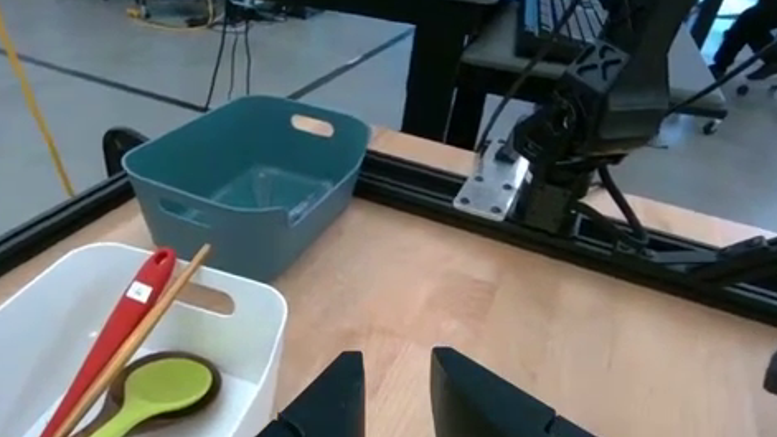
Query: fingertips—the red spoon located at column 116, row 343 distance? [mm] Digits only.
Result: 209
Query: how should u move the fingers to reach the green spoon located at column 141, row 403 (side, height, depth)
[mm] Digits only. Use signs: + is right and up and forward.
Result: [-117, -104, 144]
